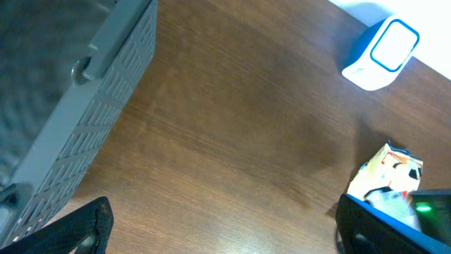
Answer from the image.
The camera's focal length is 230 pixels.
**Along the approach vector, what's the offset from the TCP to the grey basket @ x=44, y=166 (m)?**
0.049

**Where is the grey basket left-right relative to the gripper fingers, and how far (m)?**
left by 0.117

